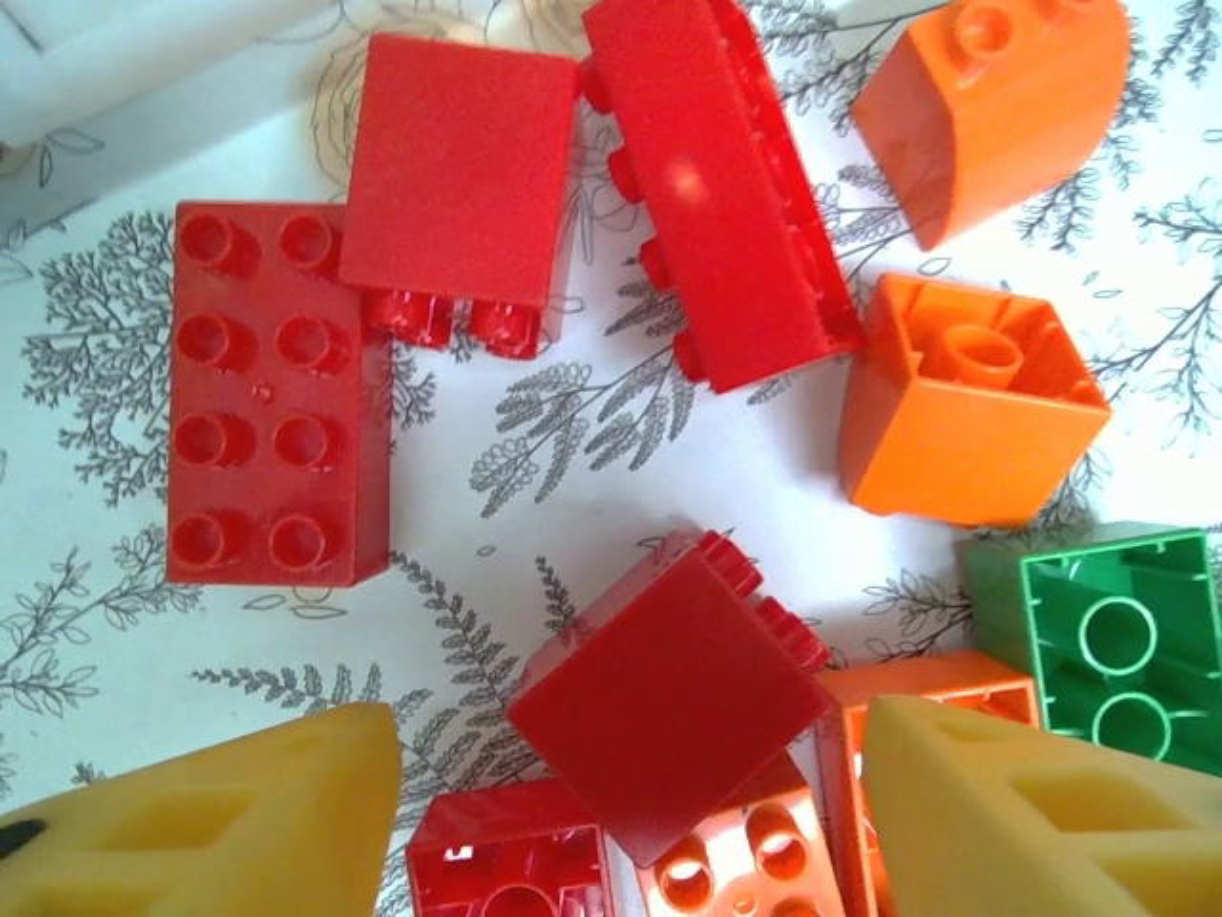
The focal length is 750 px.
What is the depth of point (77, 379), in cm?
14.0
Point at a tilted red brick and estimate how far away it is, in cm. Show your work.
Position in the image: (669, 692)
Endpoints: (570, 785), (772, 601)
Size in the image = sqrt((772 - 570)^2 + (785 - 601)^2) = 273 px
Actual size ≈ 4.2 cm
Distance = focal length * actual size / size in the image = 750 * 4.2 / 273 = 11.5 cm
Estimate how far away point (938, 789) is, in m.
0.070
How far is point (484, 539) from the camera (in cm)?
14.1
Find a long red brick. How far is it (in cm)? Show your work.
Position in the image: (268, 392)
Endpoints: (277, 586), (285, 202)
Size in the image = sqrt((285 - 277)^2 + (586 - 202)^2) = 384 px
Actual size ≈ 6.3 cm
Distance = focal length * actual size / size in the image = 750 * 6.3 / 384 = 12.3 cm
